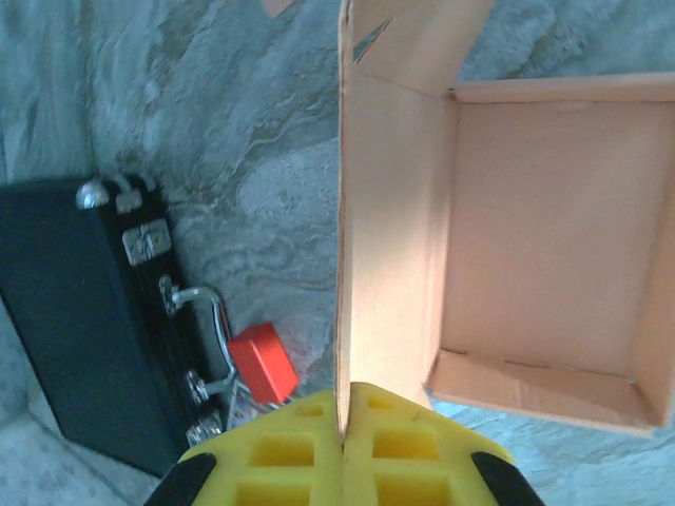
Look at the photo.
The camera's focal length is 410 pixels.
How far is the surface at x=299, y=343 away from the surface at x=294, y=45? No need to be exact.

Approx. 22cm

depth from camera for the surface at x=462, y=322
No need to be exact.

Approx. 23cm

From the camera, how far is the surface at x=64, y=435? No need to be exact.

Approx. 47cm

